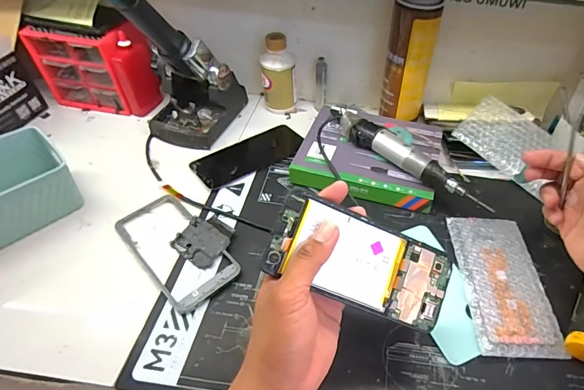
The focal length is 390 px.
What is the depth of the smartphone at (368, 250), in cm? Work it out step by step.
Edge pixels: (275, 225), (446, 291)
True size across the line of sight ≈ 15.3 cm
Size in pixels = √((446 - 275)² + (291 - 225)²) = 183 px
Depth = focal length · true size / size in pixels = 390 · 15.3 / 183 = 32.6 cm
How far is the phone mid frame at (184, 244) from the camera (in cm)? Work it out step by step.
Edge pixels: (149, 202), (216, 292)
True size across the line of sight ≈ 12.9 cm
Size in pixels = √((216 - 149)² + (292 - 202)²) = 112 px
Depth = focal length · true size / size in pixels = 390 · 12.9 / 112 = 44.9 cm
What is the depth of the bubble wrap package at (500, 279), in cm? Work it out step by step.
Edge pixels: (485, 218), (526, 358)
True size across the line of sight ≈ 16.6 cm
Size in pixels = √((526 - 485)² + (358 - 218)²) = 146 px
Depth = focal length · true size / size in pixels = 390 · 16.6 / 146 = 44.3 cm
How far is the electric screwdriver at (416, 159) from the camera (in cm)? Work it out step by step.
Edge pixels: (340, 122), (495, 211)
True size across the line of sight ≈ 23.5 cm
Size in pixels = √((495 - 340)² + (211 - 122)²) = 179 px
Depth = focal length · true size / size in pixels = 390 · 23.5 / 179 = 51.2 cm
